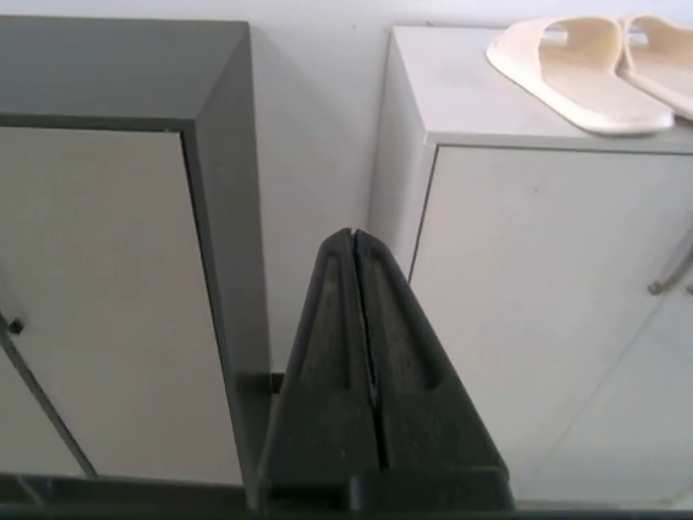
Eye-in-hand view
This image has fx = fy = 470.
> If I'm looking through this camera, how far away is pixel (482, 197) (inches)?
It's about 14.5 in away.
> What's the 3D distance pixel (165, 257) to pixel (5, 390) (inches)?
Roughly 12.7 in.
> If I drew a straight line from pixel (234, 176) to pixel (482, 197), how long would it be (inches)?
They're about 10.1 in apart.
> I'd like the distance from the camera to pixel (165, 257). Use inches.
Maybe 16.4 in.
